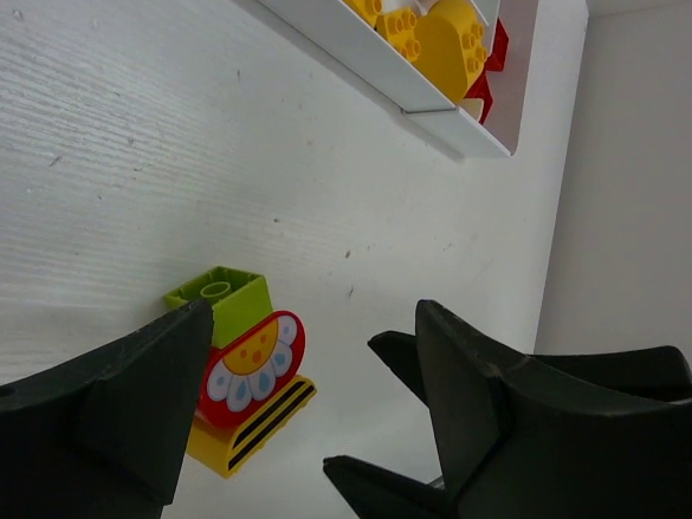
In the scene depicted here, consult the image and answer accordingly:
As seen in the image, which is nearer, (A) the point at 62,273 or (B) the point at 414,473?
(A) the point at 62,273

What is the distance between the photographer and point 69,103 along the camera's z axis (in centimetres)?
15.6

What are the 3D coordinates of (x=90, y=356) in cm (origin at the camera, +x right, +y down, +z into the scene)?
(-5.3, 2.0, 9.5)

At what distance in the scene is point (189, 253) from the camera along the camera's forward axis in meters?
0.204

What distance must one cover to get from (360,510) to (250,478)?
117mm

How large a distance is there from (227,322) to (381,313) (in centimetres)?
17.7

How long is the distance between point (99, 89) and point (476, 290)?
422mm

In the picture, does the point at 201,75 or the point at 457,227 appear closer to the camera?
the point at 201,75

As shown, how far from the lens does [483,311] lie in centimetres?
53.3

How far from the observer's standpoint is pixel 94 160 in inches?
6.52

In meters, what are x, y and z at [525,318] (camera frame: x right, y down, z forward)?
(0.269, 0.088, 0.694)

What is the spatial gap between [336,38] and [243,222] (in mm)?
108

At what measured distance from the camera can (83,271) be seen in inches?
6.60

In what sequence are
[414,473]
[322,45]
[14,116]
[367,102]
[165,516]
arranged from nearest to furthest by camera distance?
1. [165,516]
2. [14,116]
3. [322,45]
4. [367,102]
5. [414,473]

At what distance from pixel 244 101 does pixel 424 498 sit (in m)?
0.182

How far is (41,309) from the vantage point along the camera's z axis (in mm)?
158

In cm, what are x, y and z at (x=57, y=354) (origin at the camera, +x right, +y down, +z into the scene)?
(-10.4, 3.4, 16.4)

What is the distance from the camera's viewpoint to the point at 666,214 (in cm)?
71.4

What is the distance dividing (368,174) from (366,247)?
0.049 metres

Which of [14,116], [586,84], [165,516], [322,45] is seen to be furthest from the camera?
[586,84]

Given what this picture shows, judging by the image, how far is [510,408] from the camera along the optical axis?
0.241 ft

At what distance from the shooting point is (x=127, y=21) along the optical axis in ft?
0.552

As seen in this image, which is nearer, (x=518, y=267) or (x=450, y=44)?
(x=450, y=44)
